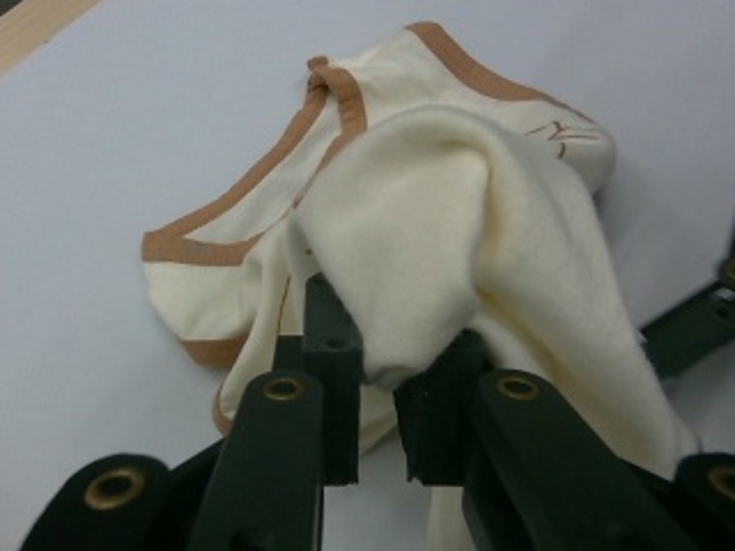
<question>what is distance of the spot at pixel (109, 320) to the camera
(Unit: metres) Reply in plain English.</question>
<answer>Roughly 0.212 m from the viewpoint.</answer>
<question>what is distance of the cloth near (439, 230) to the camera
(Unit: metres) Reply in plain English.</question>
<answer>Roughly 0.091 m from the viewpoint.</answer>
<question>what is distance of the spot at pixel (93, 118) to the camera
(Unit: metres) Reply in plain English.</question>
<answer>Roughly 0.269 m from the viewpoint.</answer>
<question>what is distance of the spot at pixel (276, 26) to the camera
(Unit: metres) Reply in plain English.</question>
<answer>Roughly 0.289 m from the viewpoint.</answer>
